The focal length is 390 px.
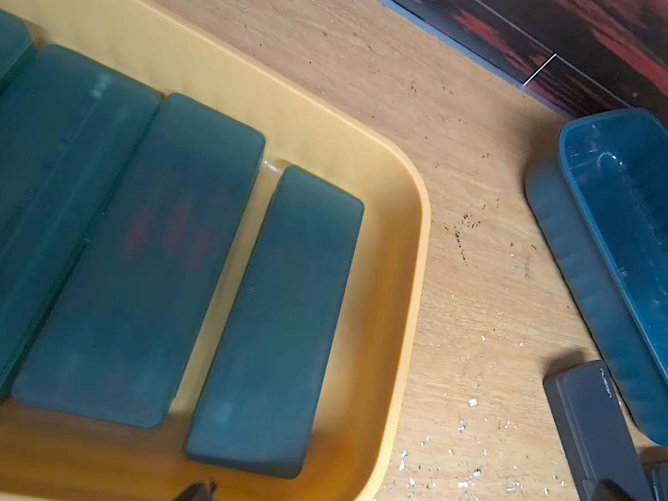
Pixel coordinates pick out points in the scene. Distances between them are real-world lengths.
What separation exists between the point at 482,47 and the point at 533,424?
42.5 centimetres

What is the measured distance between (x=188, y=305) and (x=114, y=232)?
0.188ft

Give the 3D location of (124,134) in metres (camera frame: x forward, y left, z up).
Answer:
(0.277, 0.129, 0.067)

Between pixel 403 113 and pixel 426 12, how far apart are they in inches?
5.91

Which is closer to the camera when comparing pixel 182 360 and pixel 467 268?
pixel 182 360

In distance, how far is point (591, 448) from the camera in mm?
322

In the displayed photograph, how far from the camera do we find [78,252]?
9.65 inches

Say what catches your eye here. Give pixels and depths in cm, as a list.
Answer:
- blue box (637, 263): 46.1 cm

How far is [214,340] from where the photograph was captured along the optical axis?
0.27 meters

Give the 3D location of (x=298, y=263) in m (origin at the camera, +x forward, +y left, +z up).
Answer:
(0.285, 0.022, -0.010)

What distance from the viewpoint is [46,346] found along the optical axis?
221 millimetres

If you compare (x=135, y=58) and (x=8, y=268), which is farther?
(x=135, y=58)

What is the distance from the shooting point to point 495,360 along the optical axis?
0.35 metres

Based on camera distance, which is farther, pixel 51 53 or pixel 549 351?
pixel 549 351

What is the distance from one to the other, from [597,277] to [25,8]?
491mm

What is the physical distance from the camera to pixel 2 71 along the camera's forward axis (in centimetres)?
26.2

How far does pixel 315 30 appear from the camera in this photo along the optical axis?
41.8 cm

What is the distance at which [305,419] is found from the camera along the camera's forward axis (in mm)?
249
